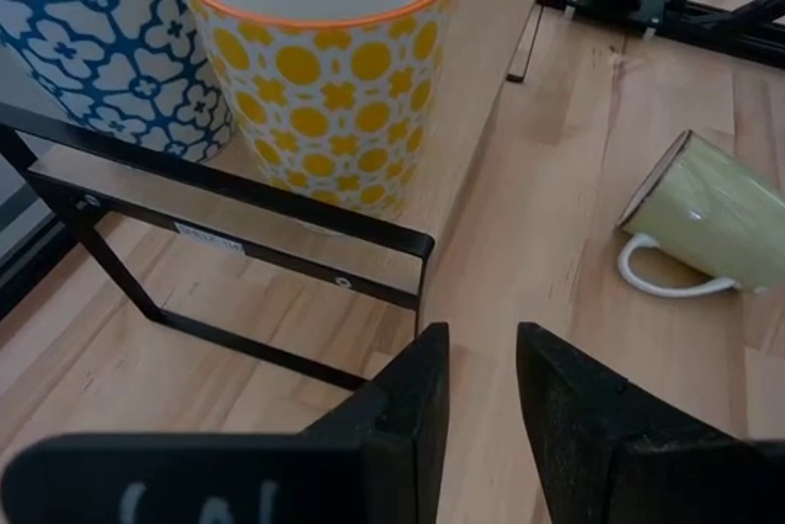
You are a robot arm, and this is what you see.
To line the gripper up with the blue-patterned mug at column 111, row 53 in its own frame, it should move 13.1 centimeters left and 7.1 centimeters up.
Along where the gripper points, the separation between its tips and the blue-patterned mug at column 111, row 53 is 8.6 centimeters.
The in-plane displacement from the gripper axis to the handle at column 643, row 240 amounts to 14.8 centimeters right and 5.5 centimeters down.
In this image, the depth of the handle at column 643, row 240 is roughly 38.4 centimeters.
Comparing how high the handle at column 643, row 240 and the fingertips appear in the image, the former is higher.
